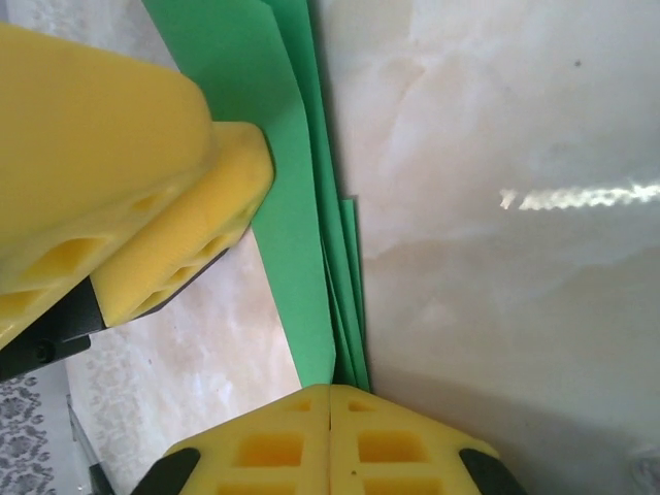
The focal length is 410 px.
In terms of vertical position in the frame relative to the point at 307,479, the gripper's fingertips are further up.
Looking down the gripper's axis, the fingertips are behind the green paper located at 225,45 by 4.3 cm.
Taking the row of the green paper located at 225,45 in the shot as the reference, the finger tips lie below it.
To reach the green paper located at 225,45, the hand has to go left.
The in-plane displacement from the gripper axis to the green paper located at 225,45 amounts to 2.6 cm left and 7.5 cm up.
